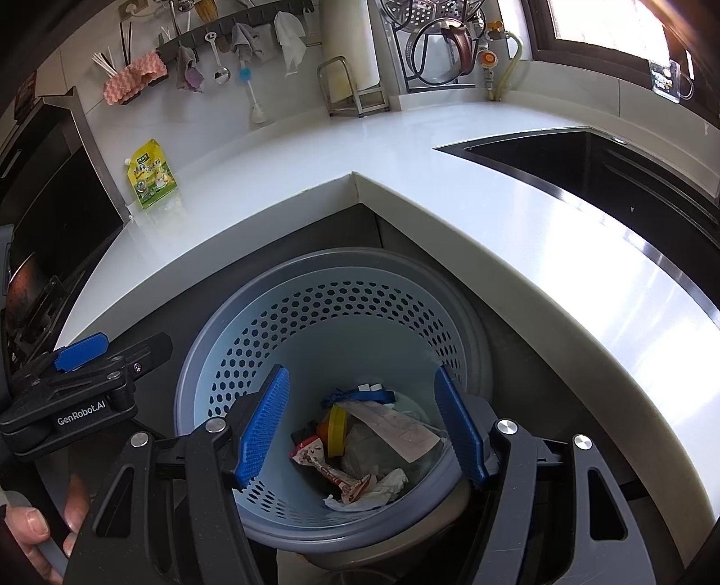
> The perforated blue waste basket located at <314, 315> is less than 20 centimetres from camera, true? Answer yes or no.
no
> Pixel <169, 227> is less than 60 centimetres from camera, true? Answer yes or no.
yes
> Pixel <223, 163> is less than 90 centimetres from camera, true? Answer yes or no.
yes
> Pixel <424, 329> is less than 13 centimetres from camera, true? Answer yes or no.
no
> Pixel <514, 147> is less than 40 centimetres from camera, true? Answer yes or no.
yes
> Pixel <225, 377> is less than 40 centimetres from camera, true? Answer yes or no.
yes
